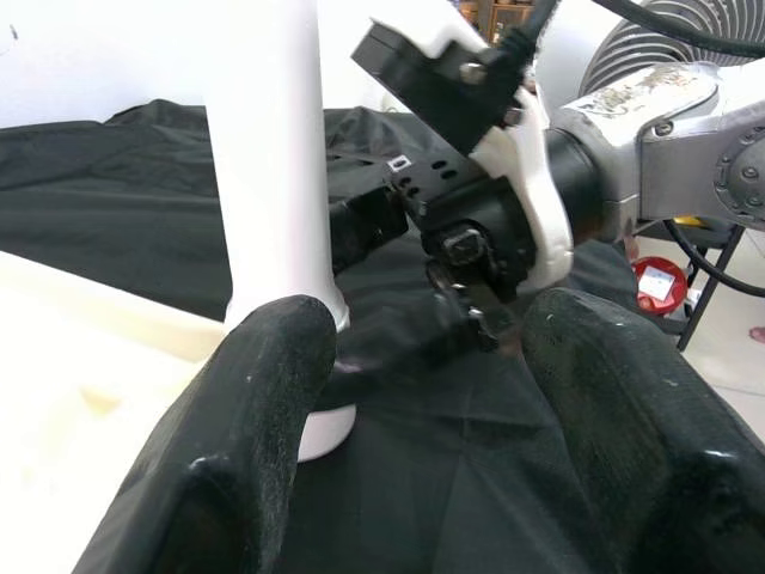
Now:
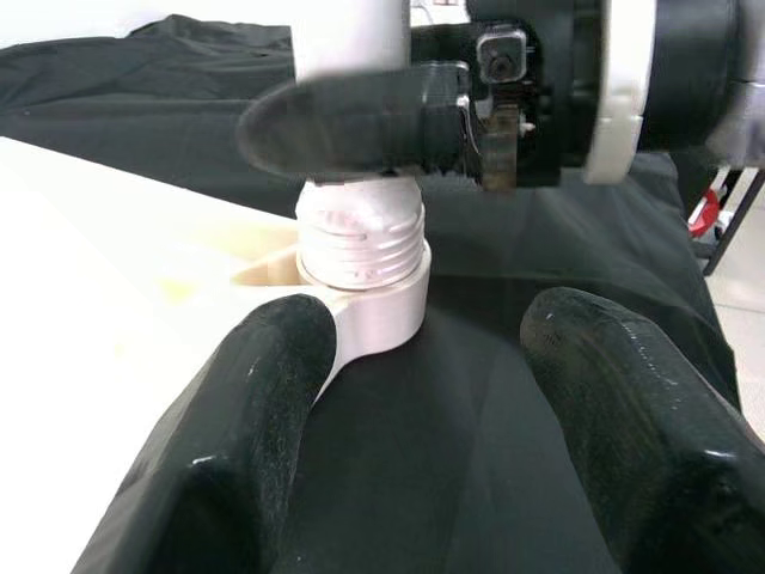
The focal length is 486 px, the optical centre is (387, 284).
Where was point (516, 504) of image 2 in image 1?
out of view
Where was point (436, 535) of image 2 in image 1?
out of view
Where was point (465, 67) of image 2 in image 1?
moved
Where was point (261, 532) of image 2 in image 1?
on the gripper
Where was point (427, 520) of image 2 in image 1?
out of view
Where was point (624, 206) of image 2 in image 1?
hidden
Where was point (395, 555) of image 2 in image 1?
out of view
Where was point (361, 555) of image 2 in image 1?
out of view
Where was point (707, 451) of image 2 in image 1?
on the gripper
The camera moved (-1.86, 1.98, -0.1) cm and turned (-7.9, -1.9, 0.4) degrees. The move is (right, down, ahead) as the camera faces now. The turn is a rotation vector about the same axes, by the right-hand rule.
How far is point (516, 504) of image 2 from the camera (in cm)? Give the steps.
Match in image 1: out of view, so can't triangulate
Depth ≈ 16.8 cm
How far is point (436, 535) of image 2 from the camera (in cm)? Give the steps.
Match in image 1: out of view, so can't triangulate
Depth ≈ 16.2 cm
